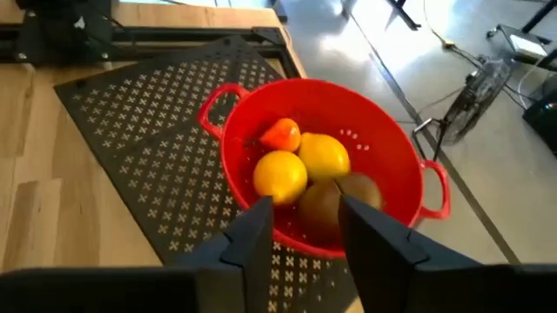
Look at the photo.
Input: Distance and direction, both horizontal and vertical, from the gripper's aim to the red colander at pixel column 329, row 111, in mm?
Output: right 31 millimeters and up 3 millimeters
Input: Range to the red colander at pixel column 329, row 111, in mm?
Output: around 259 millimeters
